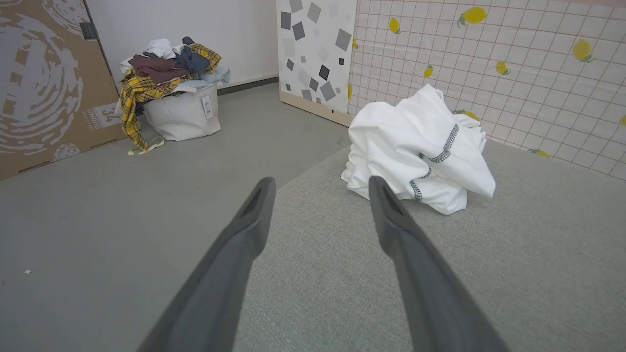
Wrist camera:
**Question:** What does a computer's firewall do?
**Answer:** Filters network traffic

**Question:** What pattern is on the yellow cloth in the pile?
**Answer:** A plaid check

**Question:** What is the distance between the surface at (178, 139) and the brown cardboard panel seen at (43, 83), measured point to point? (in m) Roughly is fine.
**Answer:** 0.54 metres

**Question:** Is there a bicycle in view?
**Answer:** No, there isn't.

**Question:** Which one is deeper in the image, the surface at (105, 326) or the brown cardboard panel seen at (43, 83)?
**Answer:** the brown cardboard panel seen at (43, 83)

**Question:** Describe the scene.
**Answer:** Two dark gripper fingers point into a room with a grey floor. A crumpled white cloth with dark stitching lies on the right, in front of a grid-patterned panel printed with lemons. At the back left, a light-coloured bag or bin is heaped with clothes beside a large piece of brown cardboard.

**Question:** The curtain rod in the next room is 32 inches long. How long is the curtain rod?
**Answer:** The curtain rod is 32 inches long.

